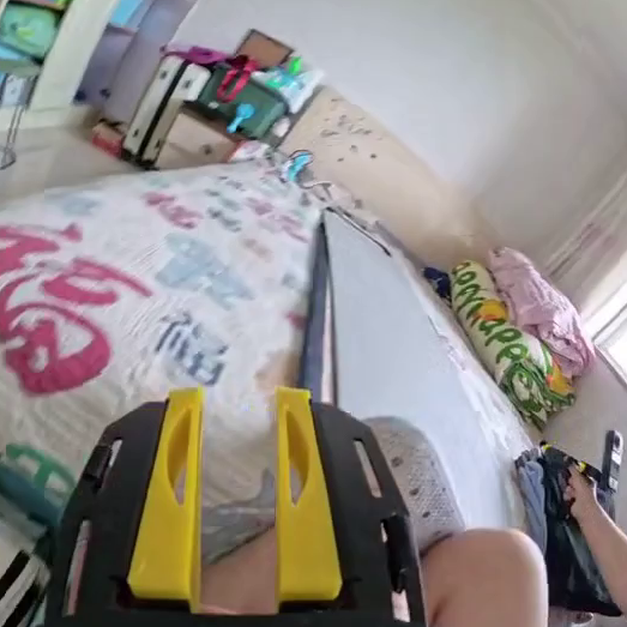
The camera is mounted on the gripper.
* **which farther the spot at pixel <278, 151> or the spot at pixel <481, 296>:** the spot at pixel <278, 151>
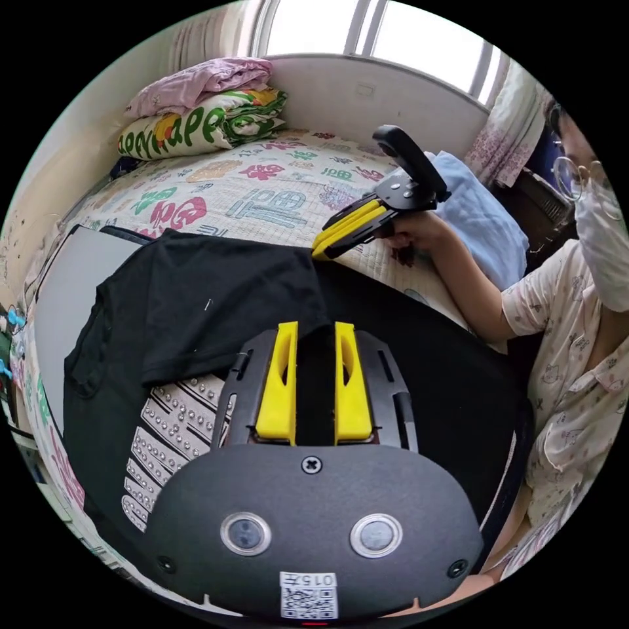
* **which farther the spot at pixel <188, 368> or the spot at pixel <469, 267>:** the spot at pixel <469, 267>
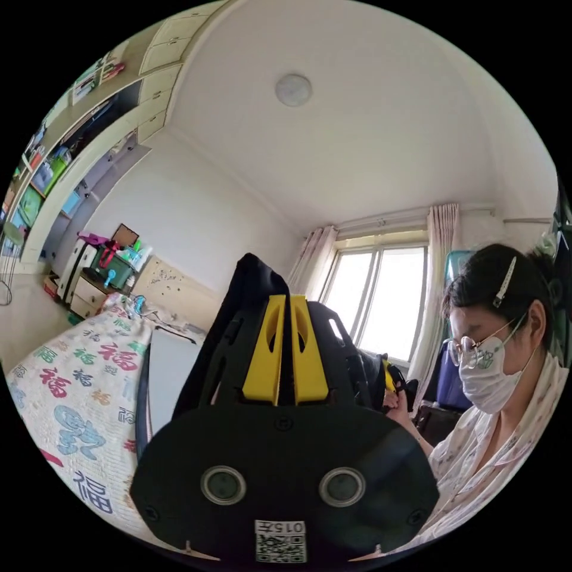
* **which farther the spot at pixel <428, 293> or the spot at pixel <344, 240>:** the spot at pixel <344, 240>
